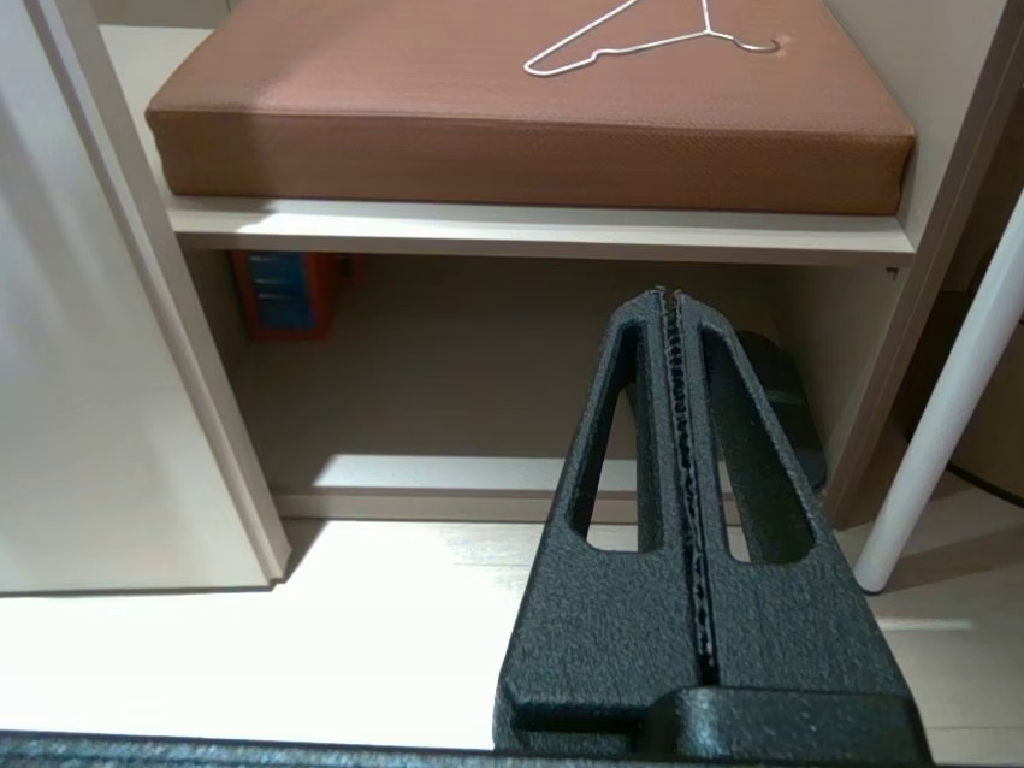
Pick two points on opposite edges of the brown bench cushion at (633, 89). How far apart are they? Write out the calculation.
Real size ≈ 68.6 cm
Endpoints: (171, 75), (889, 97)
Size in the image = √((889 − 171)² + (97 − 75)²) = 718 px
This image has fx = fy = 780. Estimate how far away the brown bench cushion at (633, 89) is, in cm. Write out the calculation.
Depth = focal length × real size / size in the image = 780 × 68.6 / 718 = 74.5 cm
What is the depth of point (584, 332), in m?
1.162
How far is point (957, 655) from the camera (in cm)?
88.3
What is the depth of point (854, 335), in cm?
86.0
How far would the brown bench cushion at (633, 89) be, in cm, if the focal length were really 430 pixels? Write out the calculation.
Depth = focal length × real size / size in the image = 430 × 68.6 / 718 = 41.1 cm
